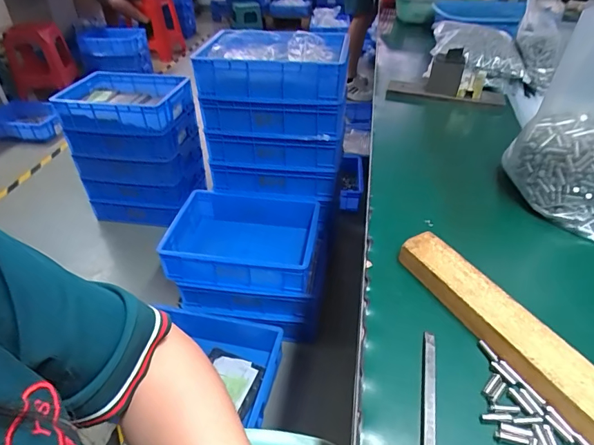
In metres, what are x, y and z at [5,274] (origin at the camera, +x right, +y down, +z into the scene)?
(-0.150, 0.027, 0.212)

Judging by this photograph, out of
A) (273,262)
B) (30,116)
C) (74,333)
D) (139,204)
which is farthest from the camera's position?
(30,116)

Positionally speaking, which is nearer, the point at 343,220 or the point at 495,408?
the point at 495,408

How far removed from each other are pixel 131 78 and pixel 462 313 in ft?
5.146

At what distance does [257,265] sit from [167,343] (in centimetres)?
75.5

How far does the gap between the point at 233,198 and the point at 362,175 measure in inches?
27.30

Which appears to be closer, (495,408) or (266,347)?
(495,408)

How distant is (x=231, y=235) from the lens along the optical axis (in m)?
1.289

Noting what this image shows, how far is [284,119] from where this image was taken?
113.2 centimetres

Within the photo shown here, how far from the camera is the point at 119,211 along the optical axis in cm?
163.4

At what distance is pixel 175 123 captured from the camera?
58.19 inches

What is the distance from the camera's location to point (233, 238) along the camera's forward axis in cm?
128.0

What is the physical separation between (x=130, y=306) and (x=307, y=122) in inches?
35.41

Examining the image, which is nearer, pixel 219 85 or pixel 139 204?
pixel 219 85

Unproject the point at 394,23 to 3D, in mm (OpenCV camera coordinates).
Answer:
(302, -615, 1273)

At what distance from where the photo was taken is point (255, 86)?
109.8cm

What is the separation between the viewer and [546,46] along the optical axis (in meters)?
0.679

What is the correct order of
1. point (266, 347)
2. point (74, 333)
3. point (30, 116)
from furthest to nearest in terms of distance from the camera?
1. point (30, 116)
2. point (266, 347)
3. point (74, 333)

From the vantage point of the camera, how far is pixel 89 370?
0.803ft

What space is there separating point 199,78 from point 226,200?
375 mm

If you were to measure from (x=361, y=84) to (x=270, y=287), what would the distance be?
203.4 centimetres

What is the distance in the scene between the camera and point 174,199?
1.551 meters

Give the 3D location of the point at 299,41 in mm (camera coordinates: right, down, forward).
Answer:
(7, -508, 1155)
